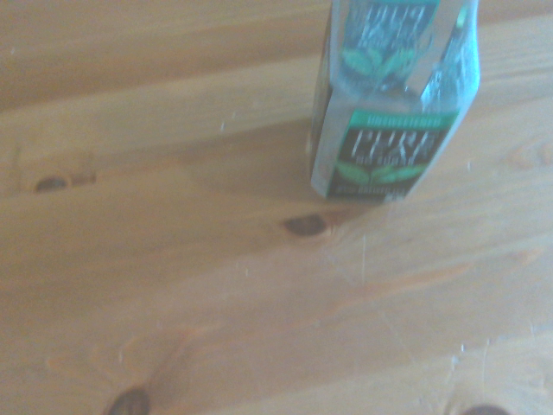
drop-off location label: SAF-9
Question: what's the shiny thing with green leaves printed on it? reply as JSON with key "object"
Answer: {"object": "printed package"}

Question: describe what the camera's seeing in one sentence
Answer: A blurry view looking down at a small printed package standing near the top of a scratched, knotty wooden surface.

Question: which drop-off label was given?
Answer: SAF-9

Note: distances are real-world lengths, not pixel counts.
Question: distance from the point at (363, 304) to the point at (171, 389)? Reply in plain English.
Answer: Estimated: 4.2 inches.

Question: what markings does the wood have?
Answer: grain, dark knots and scratches

